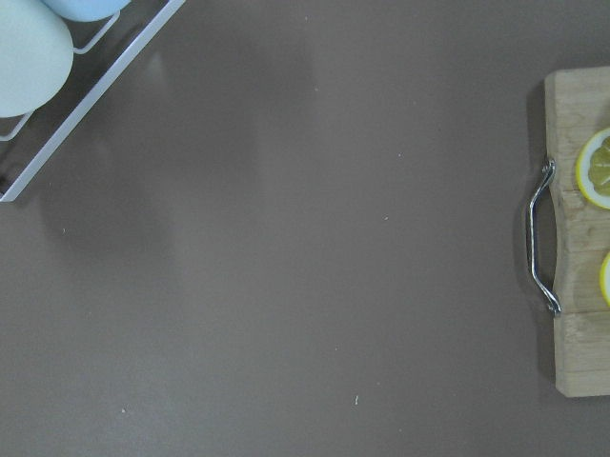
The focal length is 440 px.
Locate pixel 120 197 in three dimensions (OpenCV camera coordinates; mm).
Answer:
(-144, -26, 345)

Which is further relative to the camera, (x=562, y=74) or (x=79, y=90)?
(x=79, y=90)

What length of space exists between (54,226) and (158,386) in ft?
0.497

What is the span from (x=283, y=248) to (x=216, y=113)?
0.114m

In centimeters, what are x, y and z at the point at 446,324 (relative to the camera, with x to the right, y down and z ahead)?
(10.9, 7.2, 34.2)

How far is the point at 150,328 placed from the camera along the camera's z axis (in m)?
0.353

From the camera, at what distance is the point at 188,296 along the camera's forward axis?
349 mm

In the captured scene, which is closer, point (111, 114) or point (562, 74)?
point (562, 74)

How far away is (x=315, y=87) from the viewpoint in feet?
1.087

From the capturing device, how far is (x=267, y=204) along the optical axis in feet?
1.116

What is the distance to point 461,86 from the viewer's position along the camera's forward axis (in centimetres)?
32.7

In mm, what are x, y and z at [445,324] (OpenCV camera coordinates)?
(108, 72, 342)

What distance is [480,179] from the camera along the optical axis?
0.332m

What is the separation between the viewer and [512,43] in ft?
1.058

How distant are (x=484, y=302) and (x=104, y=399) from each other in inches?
12.28

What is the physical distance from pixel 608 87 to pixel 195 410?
0.390 m

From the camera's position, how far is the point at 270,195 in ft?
1.114

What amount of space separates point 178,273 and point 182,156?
9.1 centimetres

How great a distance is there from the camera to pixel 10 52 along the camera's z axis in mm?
230

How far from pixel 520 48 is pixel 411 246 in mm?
165
